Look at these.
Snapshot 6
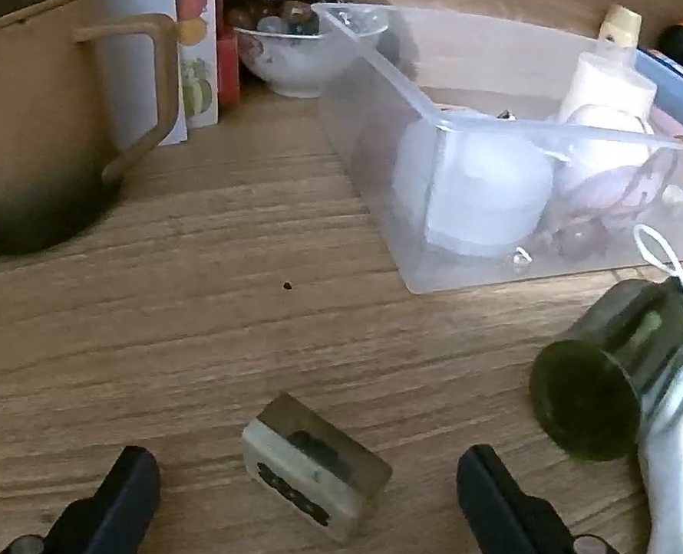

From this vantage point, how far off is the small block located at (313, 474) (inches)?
3.9 inches
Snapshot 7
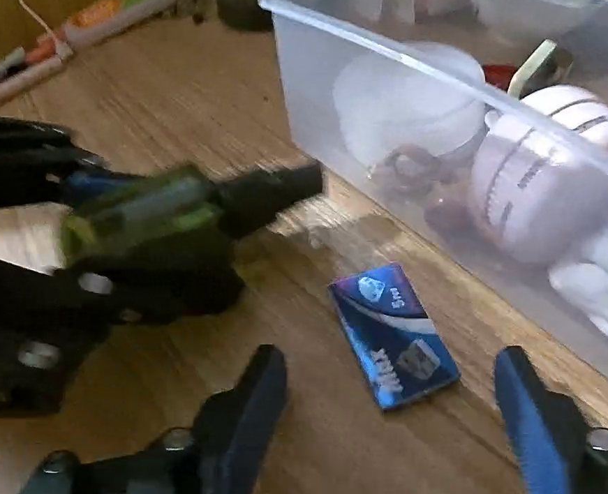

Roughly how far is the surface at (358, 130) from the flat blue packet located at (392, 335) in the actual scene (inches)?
2.9 inches
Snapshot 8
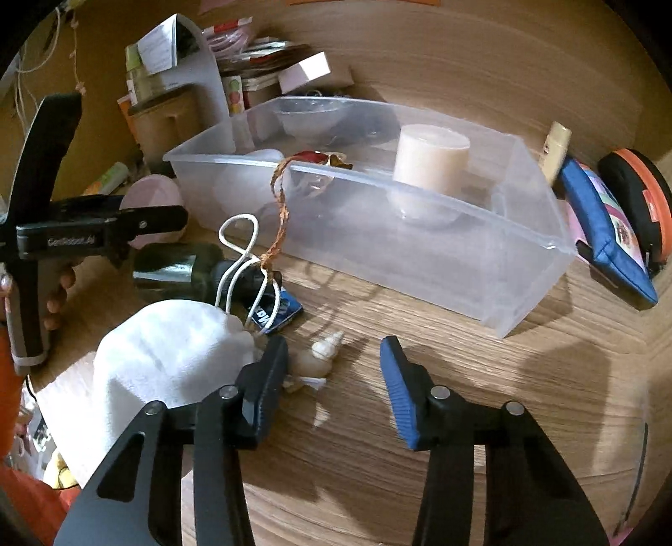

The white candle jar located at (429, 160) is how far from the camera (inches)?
6.0 inches
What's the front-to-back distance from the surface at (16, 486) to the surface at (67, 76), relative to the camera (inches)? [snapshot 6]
1.5 inches
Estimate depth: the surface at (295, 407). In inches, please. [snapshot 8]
4.6 inches
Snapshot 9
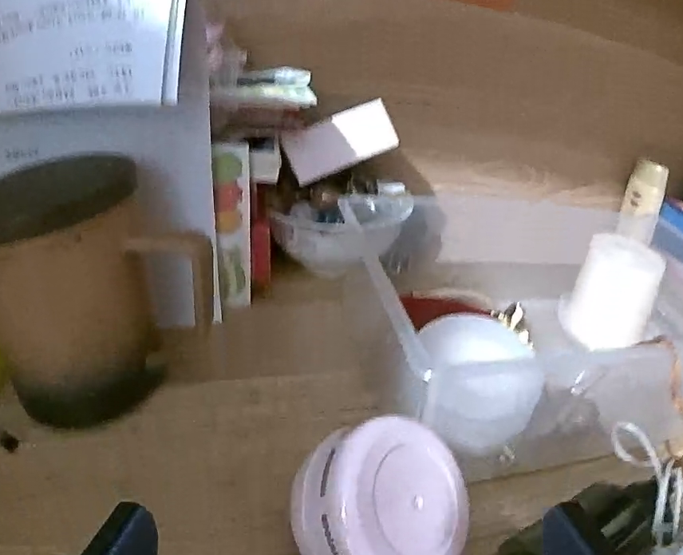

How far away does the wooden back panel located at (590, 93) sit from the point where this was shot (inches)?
15.8 inches
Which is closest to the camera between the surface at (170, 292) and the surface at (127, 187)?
the surface at (127, 187)
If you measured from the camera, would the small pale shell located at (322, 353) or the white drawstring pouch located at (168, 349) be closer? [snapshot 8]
the white drawstring pouch
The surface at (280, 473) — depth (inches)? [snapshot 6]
4.0 inches
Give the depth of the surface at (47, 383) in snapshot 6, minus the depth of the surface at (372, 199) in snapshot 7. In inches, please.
-1.7 inches
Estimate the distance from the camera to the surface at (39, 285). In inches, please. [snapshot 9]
6.7 inches
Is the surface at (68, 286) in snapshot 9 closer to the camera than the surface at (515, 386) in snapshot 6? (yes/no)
no
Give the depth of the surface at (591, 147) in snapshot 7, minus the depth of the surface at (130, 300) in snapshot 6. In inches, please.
-3.3 inches
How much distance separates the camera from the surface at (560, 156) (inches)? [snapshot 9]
16.9 inches
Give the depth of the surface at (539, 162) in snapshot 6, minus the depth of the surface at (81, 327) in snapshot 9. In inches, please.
-1.9 inches
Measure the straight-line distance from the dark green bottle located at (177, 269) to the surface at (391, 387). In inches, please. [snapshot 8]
4.8 inches
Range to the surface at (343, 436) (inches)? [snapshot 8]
4.2 inches
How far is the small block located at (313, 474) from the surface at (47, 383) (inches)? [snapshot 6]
3.9 inches
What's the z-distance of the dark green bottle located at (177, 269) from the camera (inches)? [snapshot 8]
4.9 inches
